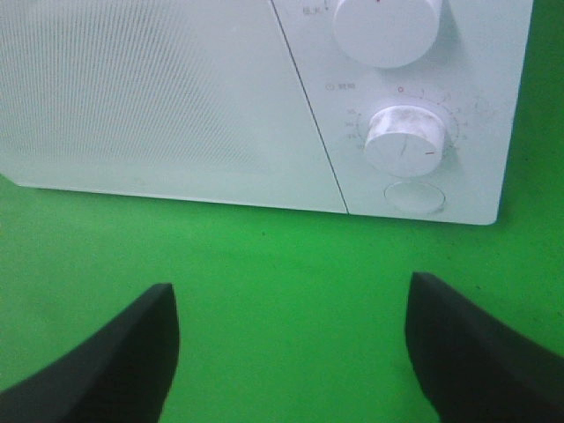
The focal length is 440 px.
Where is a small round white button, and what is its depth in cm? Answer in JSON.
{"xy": [404, 145], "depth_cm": 21.0}
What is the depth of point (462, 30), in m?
0.17
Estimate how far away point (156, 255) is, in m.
0.35
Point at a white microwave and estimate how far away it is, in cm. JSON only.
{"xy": [371, 107], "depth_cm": 21.5}
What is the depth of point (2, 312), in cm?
35.9
